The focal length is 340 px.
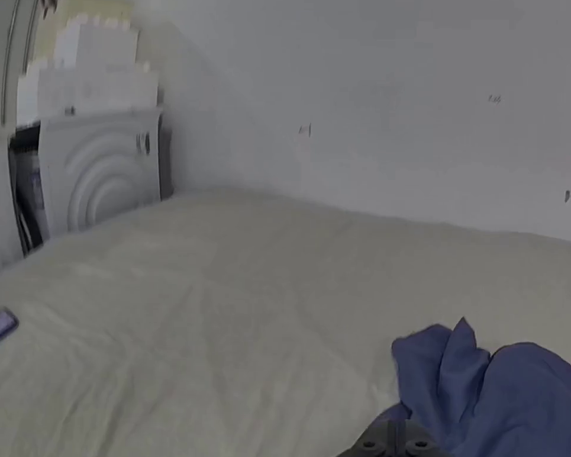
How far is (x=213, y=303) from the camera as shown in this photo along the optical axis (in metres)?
0.531

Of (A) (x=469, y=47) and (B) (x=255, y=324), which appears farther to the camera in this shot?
(A) (x=469, y=47)

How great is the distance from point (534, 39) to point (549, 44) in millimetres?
57

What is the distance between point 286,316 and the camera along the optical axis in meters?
0.496

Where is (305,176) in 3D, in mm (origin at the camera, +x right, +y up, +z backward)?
(67, 194, -1253)

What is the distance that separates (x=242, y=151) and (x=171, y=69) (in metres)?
0.525

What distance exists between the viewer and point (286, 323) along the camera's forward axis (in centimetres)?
48.0

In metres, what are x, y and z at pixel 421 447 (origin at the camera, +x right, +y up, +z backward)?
(0.035, -0.062, -0.076)

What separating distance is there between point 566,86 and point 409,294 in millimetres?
966

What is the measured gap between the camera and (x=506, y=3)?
0.808 meters

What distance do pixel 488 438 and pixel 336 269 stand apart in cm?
43.5

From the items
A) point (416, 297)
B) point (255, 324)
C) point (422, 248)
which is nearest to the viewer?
point (255, 324)

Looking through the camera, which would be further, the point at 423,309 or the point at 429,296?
the point at 429,296

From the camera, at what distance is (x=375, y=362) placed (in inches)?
15.37

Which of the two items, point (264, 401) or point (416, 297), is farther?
point (416, 297)

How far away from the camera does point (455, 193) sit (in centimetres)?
105.0

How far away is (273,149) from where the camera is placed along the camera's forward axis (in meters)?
1.273

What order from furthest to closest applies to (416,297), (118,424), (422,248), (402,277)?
(422,248) > (402,277) > (416,297) > (118,424)

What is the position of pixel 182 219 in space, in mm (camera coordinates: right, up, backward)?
(-289, 29, -932)

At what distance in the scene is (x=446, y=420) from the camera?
0.929 feet

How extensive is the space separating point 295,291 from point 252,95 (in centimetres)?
92.9

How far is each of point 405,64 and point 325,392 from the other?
1.051 meters

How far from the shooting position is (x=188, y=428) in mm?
305
